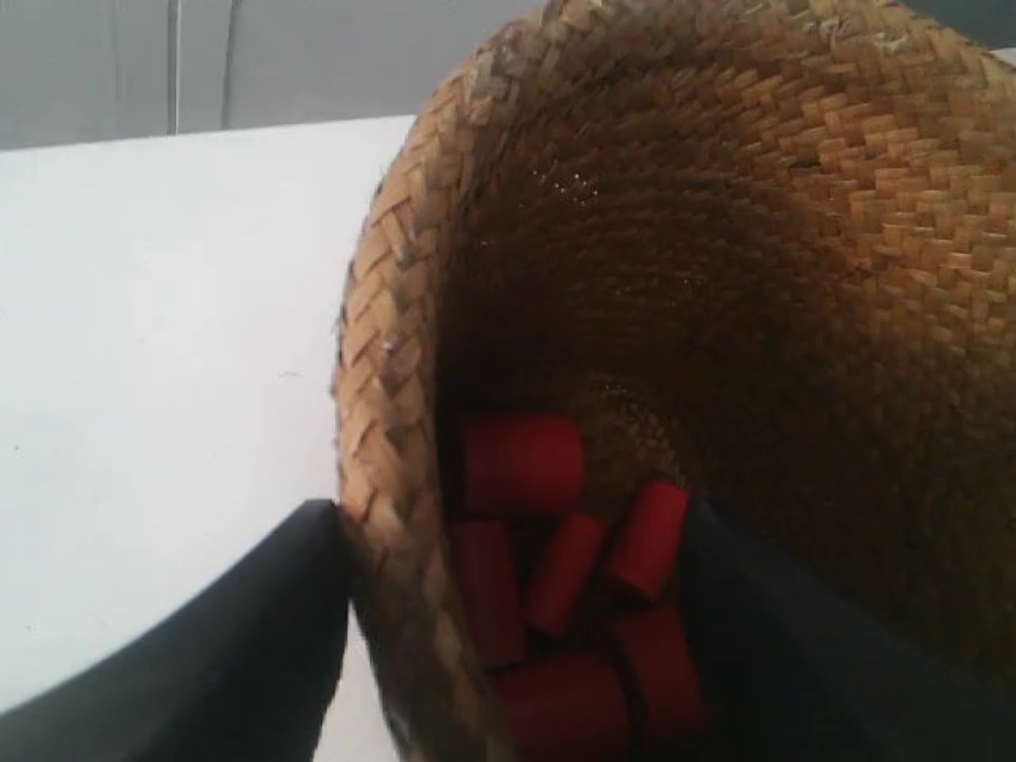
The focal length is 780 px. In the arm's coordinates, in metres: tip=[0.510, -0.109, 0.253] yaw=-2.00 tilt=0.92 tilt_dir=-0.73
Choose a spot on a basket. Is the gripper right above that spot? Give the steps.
Basket: pixel (826, 238)
Spot straight below the gripper: (289, 698)
Error right in the picture ≈ 0.146 m
Error up in the picture ≈ 0.140 m
Picture right, in the arm's axes = (cos(yaw), sin(yaw)) = (cos(-2.00), sin(-2.00)) = (-0.416, -0.909)
Picture up, in the arm's axes = (-sin(yaw), cos(yaw)) = (0.909, -0.416)
Move = error right × picture right + error up × picture up = 0.146 × (-0.416, -0.909) + 0.140 × (0.909, -0.416) = (0.067, -0.191) m
Goal = tip + move = (0.510, -0.109) + (0.067, -0.191) = (0.577, -0.300) m
Length of the move = √(0.067² + (-0.191)²) = 0.202 m
Lined up (within 0.02 m)? 0.202 ≥ 0.02, so no
